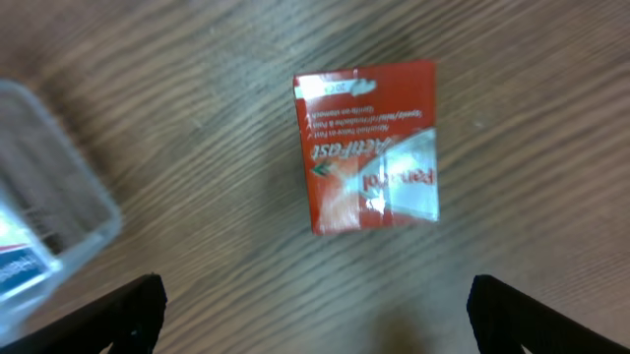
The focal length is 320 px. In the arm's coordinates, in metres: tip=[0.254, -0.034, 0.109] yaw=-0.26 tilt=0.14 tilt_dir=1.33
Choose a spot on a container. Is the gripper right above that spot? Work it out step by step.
Container: at (59, 212)
Going straight down, the gripper lands at: (313, 197)
Offset right in the picture ≈ -0.137 m
Offset up in the picture ≈ -0.009 m
Picture right, in the arm's axes = (cos(yaw), sin(yaw)) = (cos(-0.26), sin(-0.26)) = (0.966, -0.257)
Picture up, in the arm's axes = (-sin(yaw), cos(yaw)) = (0.257, 0.966)
Move = offset right × picture right + offset up × picture up = -0.137 × (0.966, -0.257) + (-0.009) × (0.257, 0.966) = (-0.135, 0.027) m
Goal = tip + move = (0.254, -0.034) + (-0.135, 0.027) = (0.119, -0.007) m
Distance to move = √((-0.135)² + 0.027²) = 0.138 m
Lined up (within 0.02 m)? 0.138 ≥ 0.02, so no
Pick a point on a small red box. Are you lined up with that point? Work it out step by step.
Small red box: at (369, 147)
Going straight down, the gripper lands at: (313, 197)
Offset right in the picture ≈ 0.029 m
Offset up in the picture ≈ 0.028 m
Picture right, in the arm's axes = (cos(yaw), sin(yaw)) = (cos(-0.26), sin(-0.26)) = (0.966, -0.257)
Picture up, in the arm's axes = (-sin(yaw), cos(yaw)) = (0.257, 0.966)
Move = offset right × picture right + offset up × picture up = 0.029 × (0.966, -0.257) + 0.028 × (0.257, 0.966) = (0.035, 0.020) m
Goal = tip + move = (0.254, -0.034) + (0.035, 0.020) = (0.289, -0.014) m
Distance to move = √(0.035² + 0.020²) = 0.040 m
Lined up (within 0.02 m)? 0.040 ≥ 0.02, so no
